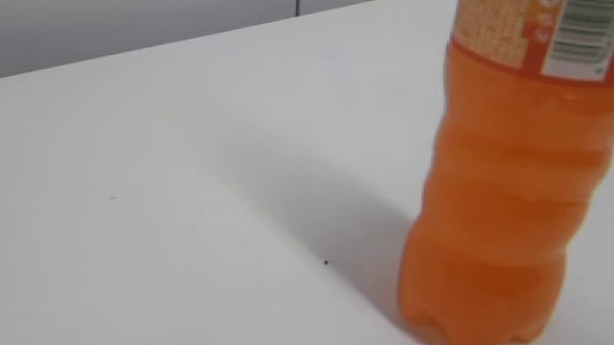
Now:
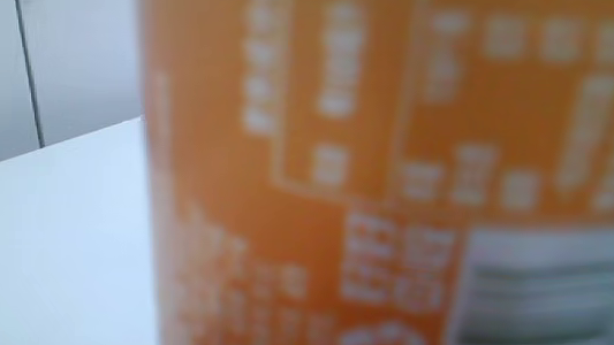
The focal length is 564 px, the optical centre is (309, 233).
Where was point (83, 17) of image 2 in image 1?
out of view
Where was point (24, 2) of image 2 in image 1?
out of view
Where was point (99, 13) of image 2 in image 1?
out of view
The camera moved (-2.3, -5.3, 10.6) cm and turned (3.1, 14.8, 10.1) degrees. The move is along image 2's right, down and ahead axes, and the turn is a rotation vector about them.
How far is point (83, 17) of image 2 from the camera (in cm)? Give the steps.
In image 1: out of view, so can't triangulate
Depth: about 51.0 cm
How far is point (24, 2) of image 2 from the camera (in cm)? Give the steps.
In image 1: out of view, so can't triangulate
Depth: about 45.9 cm
